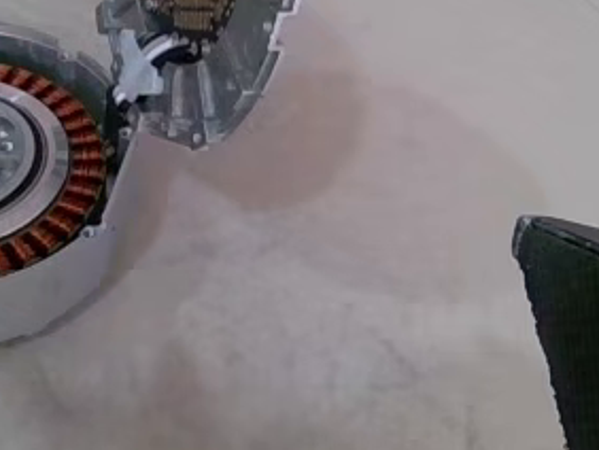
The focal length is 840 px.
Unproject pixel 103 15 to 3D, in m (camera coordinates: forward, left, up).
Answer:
(0.222, 0.053, 0.057)

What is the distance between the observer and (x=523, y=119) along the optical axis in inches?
11.36

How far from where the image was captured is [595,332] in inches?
3.66

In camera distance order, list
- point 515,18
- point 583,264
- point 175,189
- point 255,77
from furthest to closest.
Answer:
point 515,18, point 175,189, point 255,77, point 583,264

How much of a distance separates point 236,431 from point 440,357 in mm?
57

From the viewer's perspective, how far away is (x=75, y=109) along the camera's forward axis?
226 mm

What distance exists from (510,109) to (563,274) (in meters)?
0.20

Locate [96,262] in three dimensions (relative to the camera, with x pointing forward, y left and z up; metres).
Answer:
(0.209, 0.051, -0.010)

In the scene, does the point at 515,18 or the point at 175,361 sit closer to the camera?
the point at 175,361

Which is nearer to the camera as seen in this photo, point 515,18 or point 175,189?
point 175,189

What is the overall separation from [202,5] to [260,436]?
10.2 cm

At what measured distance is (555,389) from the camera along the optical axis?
103 mm

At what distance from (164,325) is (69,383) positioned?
0.03 m

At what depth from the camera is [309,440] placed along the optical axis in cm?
20.2

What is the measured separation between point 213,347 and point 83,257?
0.130 ft

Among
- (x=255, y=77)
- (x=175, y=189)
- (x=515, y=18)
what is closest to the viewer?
(x=255, y=77)

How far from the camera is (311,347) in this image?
0.22m

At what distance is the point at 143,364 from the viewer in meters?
0.20

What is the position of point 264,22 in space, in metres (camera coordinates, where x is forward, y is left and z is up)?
(0.175, 0.008, 0.042)

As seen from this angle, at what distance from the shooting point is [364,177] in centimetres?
25.9

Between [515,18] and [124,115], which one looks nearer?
[124,115]

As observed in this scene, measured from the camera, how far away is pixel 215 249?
0.23 m

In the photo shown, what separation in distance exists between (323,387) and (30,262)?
7.8 cm
